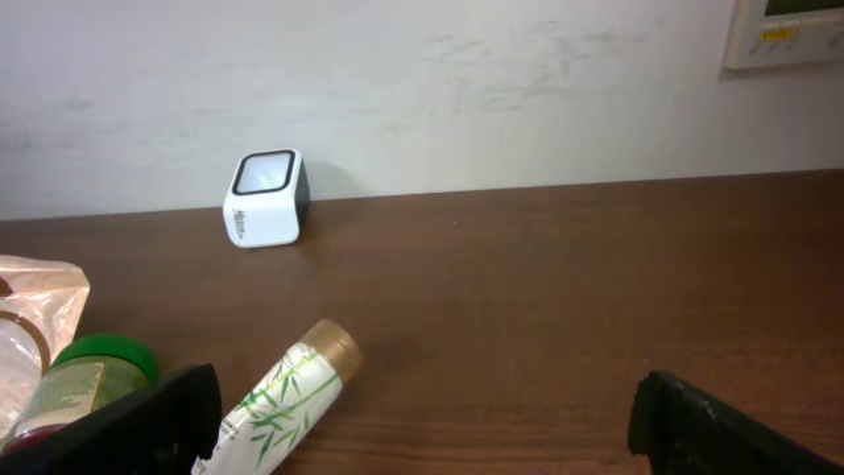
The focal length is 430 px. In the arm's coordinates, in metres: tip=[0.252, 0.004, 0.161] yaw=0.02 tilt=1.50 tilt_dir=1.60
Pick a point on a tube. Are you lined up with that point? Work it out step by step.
Tube: pixel (268, 422)
Going straight down, the gripper lands: below the image
Error right in the image ~ -0.109 m
Error up in the image ~ 0.107 m
Image right, in the arm's axes = (cos(yaw), sin(yaw)) = (cos(0.02), sin(0.02)) = (1.000, 0.020)
Image up, in the arm's axes = (-sin(yaw), cos(yaw)) = (-0.020, 1.000)
Move = error right * image right + error up * image up = -0.109 * (1.000, 0.020) + 0.107 * (-0.020, 1.000) = (-0.111, 0.105) m
New position = tip + move = (0.252, 0.004) + (-0.111, 0.105) = (0.141, 0.109) m
Length of the move = sqrt((-0.111)**2 + 0.105**2) = 0.153 m
Lined up (within 0.02 m)? 0.153 >= 0.02, so no
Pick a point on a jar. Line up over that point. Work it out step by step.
Jar: pixel (103, 367)
Going straight down, the gripper lands: below the image
Error right in the image ~ -0.222 m
Error up in the image ~ 0.137 m
Image right, in the arm's axes = (cos(yaw), sin(yaw)) = (cos(0.02), sin(0.02)) = (1.000, 0.020)
Image up, in the arm's axes = (-sin(yaw), cos(yaw)) = (-0.020, 1.000)
Move = error right * image right + error up * image up = -0.222 * (1.000, 0.020) + 0.137 * (-0.020, 1.000) = (-0.225, 0.133) m
New position = tip + move = (0.252, 0.004) + (-0.225, 0.133) = (0.027, 0.137) m
Length of the move = sqrt((-0.225)**2 + 0.133**2) = 0.261 m
Lined up already (within 0.02 m)? 0.261 >= 0.02, so no
